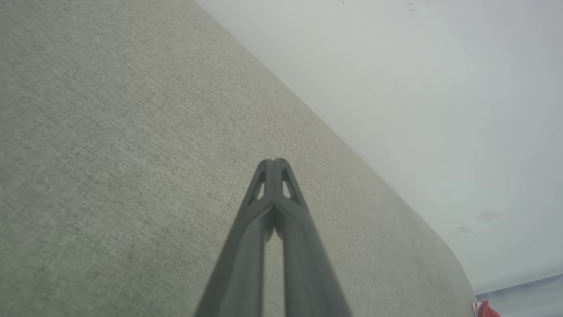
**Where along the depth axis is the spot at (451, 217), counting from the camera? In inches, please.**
It's 32.1 in away.

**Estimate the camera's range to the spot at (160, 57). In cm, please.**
Maybe 24.0 cm.

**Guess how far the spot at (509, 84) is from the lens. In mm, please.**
Close to 532 mm.

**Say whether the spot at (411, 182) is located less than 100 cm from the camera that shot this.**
Yes.

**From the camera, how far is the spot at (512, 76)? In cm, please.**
It's 52.0 cm away.

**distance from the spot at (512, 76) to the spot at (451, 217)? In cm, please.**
The distance is about 49.3 cm.

